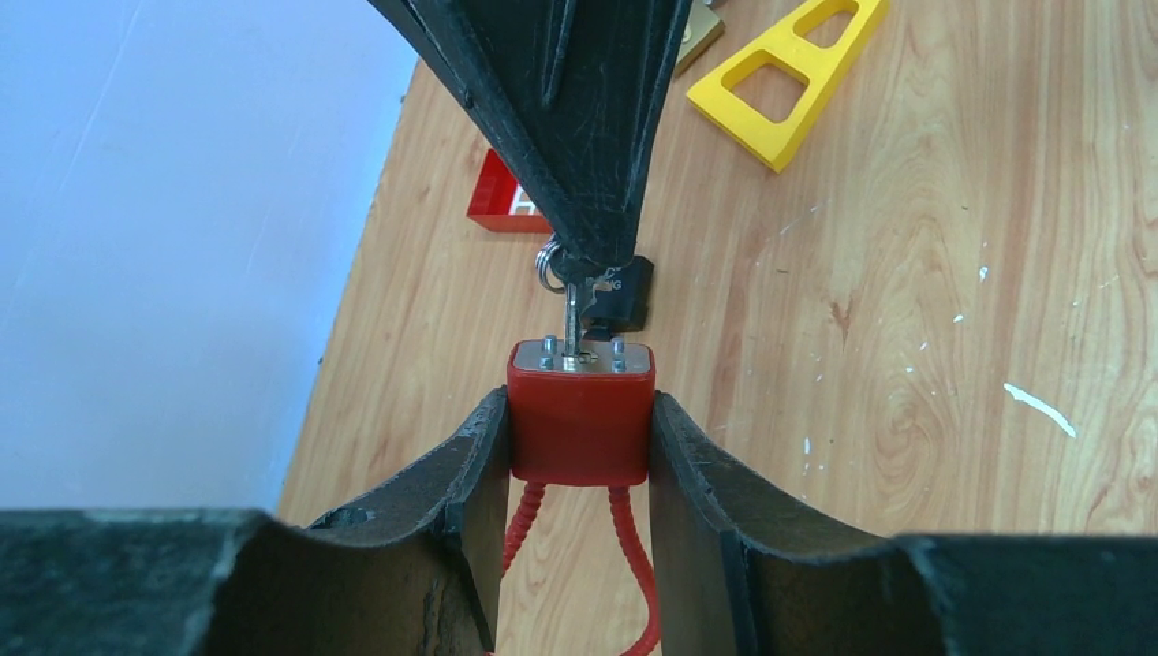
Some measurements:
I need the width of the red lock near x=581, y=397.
around 0.031 meters
